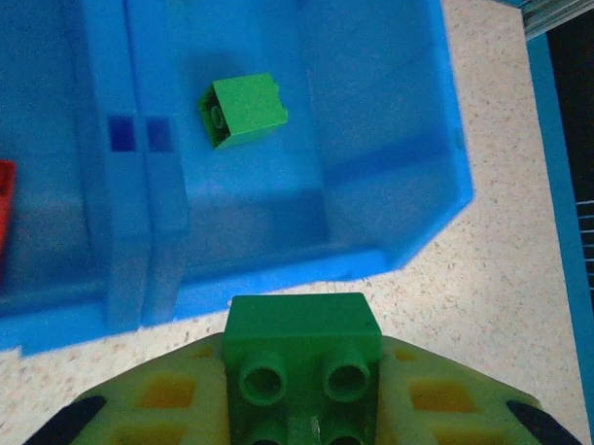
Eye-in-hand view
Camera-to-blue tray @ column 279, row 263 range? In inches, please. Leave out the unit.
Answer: 7.8
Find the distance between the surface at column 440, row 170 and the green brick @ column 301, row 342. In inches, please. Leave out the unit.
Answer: 5.8
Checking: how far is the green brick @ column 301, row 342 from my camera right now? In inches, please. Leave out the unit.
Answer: 2.8
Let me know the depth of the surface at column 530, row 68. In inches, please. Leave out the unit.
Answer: 17.6
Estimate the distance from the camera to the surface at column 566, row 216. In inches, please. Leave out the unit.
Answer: 18.3
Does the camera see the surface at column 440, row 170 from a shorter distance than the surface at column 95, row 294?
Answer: No
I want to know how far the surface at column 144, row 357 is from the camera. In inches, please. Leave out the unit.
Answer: 8.2
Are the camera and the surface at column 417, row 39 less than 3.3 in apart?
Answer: No
